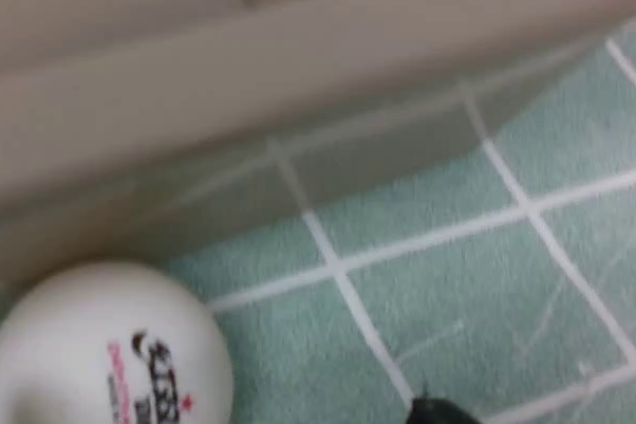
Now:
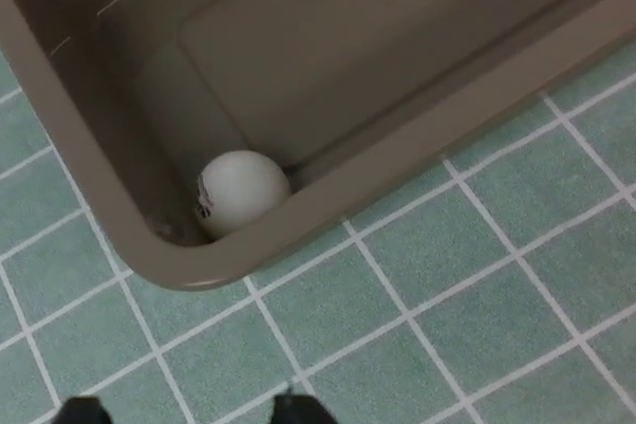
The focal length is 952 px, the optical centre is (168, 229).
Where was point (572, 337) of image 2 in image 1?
out of view
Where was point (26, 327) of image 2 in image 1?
out of view
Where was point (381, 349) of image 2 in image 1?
out of view
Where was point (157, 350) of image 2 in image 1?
out of view
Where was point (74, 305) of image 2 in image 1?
out of view
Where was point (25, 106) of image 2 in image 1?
out of view
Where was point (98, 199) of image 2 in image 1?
out of view
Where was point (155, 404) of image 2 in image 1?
out of view
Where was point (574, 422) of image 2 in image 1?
out of view
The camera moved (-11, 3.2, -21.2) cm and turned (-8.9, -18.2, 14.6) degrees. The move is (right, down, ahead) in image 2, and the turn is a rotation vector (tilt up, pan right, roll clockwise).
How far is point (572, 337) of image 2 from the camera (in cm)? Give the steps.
In image 1: out of view, so can't triangulate
Depth by eye ≈ 35.6 cm
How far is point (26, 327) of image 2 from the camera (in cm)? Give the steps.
In image 1: out of view, so can't triangulate
Depth by eye ≈ 42.2 cm
